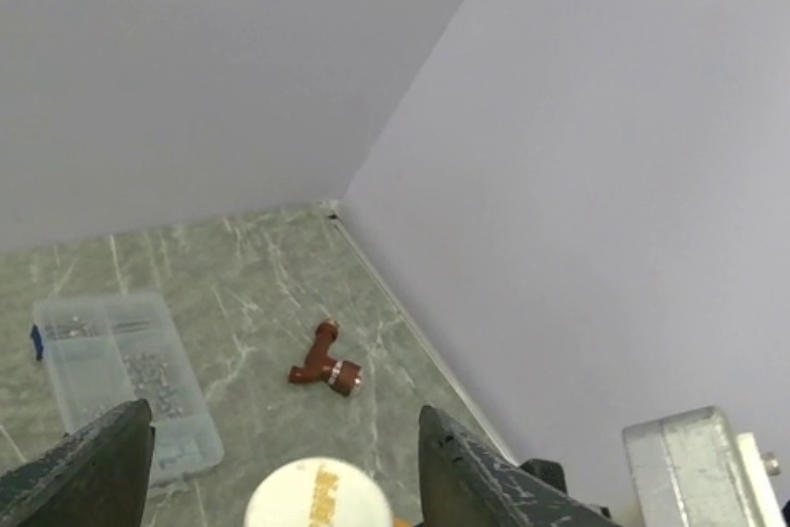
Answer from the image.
Need the left-right offset of the white bottle cap wrt the fingertips. Measure in metres.
Probably 0.007 m right.
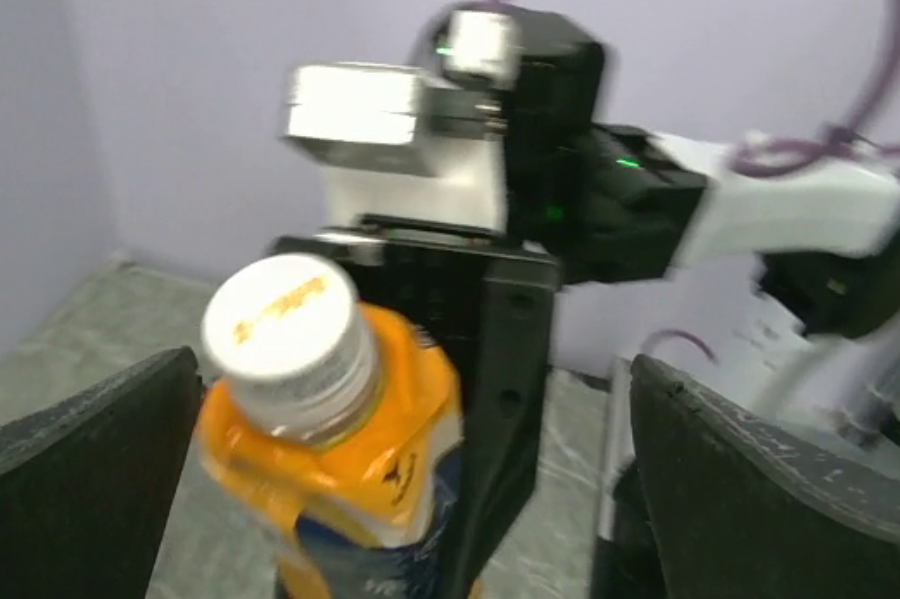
Need the left-right offset of the white cap at pixel (284, 330) wrt the fingertips. Measure in metres.
Probably 0.024 m left.
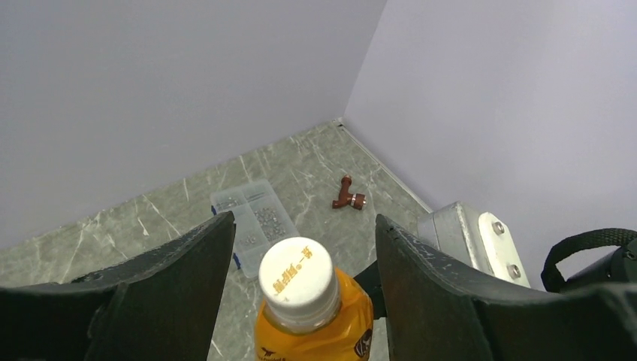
Need the left-right offset of the bottle wrt the fingertips. Measure in metres.
Probably 0.005 m right.
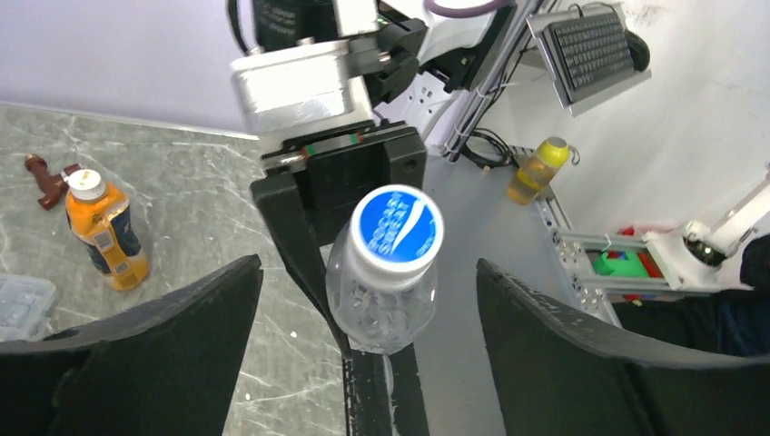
Need the left-right offset of the dark blue label at pixel (397, 215) wrt the fingertips. Measure in metres.
Probably 0.010 m right.
